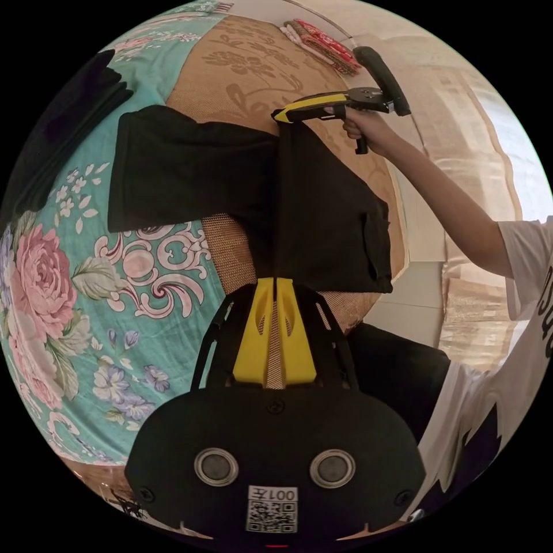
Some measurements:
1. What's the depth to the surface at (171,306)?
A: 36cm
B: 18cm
B: 18cm
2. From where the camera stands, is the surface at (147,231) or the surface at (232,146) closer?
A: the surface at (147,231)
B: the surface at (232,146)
A: the surface at (147,231)
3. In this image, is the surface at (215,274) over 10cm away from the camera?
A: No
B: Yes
B: Yes
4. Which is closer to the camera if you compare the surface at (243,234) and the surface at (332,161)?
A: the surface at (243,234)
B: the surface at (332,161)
A: the surface at (243,234)
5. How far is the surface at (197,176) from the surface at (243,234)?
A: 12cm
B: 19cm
A: 12cm
